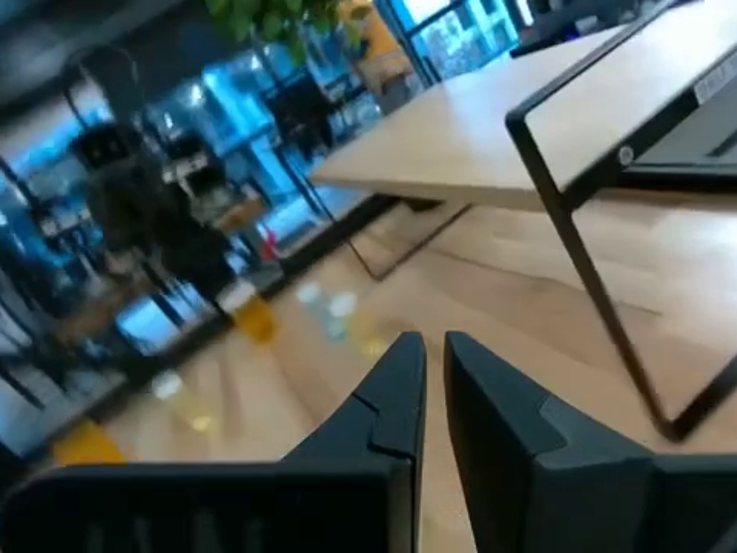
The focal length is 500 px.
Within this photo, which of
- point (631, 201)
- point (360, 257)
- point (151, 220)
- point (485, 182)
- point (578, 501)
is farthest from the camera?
point (360, 257)

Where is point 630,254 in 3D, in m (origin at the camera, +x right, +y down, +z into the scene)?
(0.197, -0.017, 0.364)

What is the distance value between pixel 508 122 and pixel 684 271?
22.1 cm

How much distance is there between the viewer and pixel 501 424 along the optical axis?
6.6cm

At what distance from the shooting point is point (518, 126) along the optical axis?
0.565 ft

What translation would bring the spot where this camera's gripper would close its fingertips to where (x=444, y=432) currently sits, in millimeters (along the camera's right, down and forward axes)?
(33, 83, 212)

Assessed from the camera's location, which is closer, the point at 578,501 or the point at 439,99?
the point at 578,501

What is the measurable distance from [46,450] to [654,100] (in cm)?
79.2

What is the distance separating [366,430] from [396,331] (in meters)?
0.396

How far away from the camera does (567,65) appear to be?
12.65 inches

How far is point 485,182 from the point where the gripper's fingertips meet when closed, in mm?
137

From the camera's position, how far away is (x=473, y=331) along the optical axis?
394mm

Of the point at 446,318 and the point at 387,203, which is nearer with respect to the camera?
the point at 446,318

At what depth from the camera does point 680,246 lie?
34.0 centimetres

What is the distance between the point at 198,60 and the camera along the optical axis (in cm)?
323.3

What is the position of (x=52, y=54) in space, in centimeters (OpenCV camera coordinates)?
(-182.0, -128.4, 295.3)

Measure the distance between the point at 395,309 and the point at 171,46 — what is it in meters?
3.316

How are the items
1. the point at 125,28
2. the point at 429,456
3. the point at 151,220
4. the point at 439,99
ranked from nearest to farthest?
the point at 429,456 → the point at 439,99 → the point at 151,220 → the point at 125,28

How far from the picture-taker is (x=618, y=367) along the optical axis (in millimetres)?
286

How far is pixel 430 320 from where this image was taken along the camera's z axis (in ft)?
1.449

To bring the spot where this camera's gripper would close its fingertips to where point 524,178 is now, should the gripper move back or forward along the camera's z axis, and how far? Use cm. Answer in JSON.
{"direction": "forward", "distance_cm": 9.6}

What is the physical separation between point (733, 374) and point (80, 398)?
31.75 inches

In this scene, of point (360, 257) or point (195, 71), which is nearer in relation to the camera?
point (360, 257)

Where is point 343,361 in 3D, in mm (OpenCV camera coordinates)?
(-22, 78, 463)

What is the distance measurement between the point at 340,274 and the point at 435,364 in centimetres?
29.4

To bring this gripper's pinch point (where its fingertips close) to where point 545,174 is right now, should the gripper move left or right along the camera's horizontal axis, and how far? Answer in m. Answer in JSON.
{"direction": "right", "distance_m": 0.048}

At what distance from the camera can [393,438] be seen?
63mm
